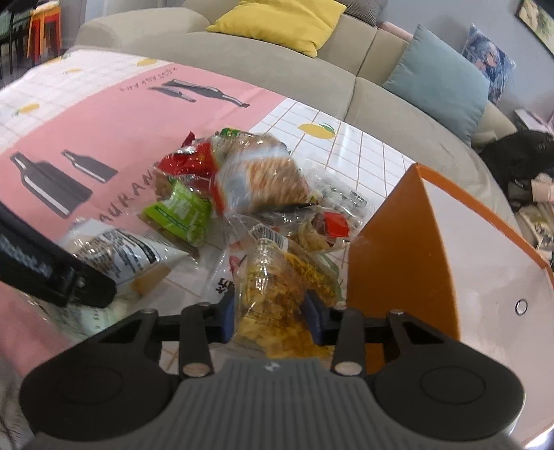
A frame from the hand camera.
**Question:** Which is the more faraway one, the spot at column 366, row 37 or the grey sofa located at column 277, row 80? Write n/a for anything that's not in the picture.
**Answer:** It's the spot at column 366, row 37.

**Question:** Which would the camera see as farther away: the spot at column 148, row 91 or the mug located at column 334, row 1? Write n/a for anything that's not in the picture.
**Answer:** n/a

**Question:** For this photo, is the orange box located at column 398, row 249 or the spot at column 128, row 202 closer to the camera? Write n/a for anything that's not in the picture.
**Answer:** The orange box located at column 398, row 249 is in front.

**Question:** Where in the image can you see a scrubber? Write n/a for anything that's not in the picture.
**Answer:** n/a

